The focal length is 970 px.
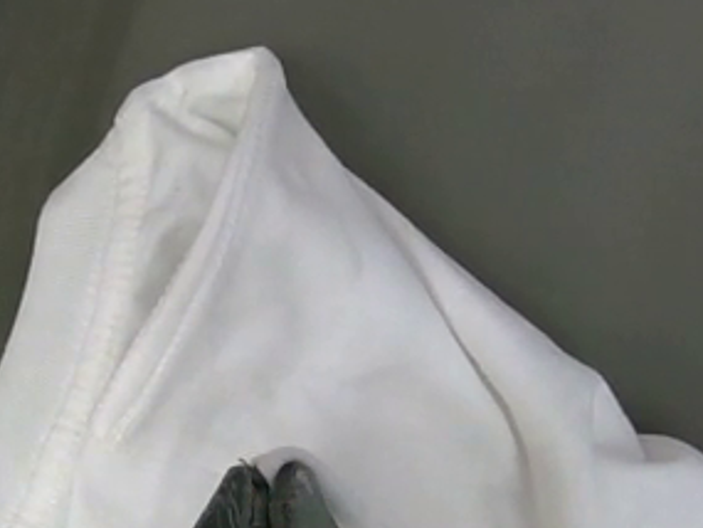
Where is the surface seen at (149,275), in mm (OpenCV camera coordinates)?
(-42, 2, 197)

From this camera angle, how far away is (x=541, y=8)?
22.6 cm

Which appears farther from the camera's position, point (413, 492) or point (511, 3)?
point (511, 3)

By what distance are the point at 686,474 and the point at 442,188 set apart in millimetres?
80

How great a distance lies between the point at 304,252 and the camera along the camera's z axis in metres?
0.192

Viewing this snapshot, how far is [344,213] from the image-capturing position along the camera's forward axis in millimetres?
197

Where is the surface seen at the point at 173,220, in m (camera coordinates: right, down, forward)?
(-0.037, -0.009, 0.198)

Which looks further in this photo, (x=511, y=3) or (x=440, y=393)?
(x=511, y=3)

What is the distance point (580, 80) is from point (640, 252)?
4.1cm

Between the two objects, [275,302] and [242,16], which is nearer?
[275,302]

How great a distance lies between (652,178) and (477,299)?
52mm

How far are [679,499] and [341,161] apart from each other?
10.1 centimetres

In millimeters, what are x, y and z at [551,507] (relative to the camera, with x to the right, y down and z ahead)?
(41, 50, 197)

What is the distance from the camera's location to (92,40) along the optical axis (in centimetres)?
22.1

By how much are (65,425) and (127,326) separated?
26 mm

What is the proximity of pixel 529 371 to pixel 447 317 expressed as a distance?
20 millimetres

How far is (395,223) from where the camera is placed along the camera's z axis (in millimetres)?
205

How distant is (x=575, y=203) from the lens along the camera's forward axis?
22.1 centimetres

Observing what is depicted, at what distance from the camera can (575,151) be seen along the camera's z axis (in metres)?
0.222

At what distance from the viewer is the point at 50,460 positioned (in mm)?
198

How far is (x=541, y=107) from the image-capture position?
223 mm
